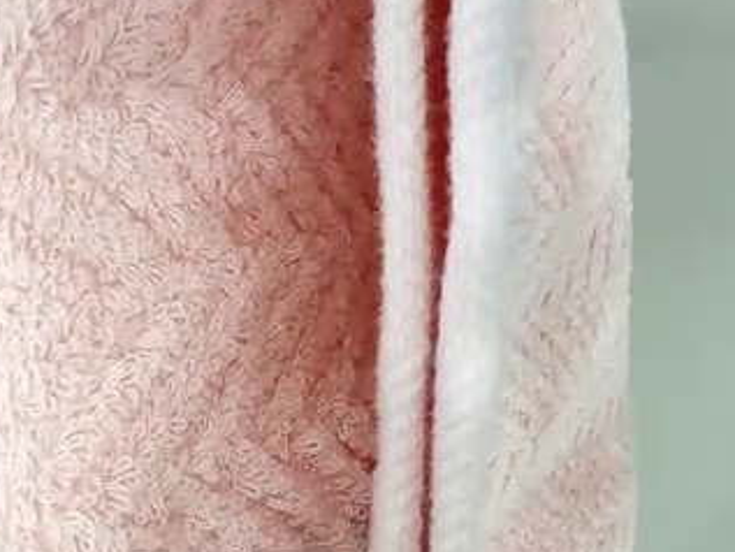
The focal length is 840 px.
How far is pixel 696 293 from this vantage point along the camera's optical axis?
45.2 cm

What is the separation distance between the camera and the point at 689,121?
44.2 cm

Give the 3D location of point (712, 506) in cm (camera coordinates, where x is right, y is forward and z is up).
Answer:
(20.7, 46.1, -13.5)

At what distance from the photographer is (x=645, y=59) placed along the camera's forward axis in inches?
17.62

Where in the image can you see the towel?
[295,265]

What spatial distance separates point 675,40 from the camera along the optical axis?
17.27 inches

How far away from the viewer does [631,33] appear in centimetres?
44.9

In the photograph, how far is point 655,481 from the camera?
475 mm

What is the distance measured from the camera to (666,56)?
44.2 cm

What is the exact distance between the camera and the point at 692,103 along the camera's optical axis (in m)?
0.44
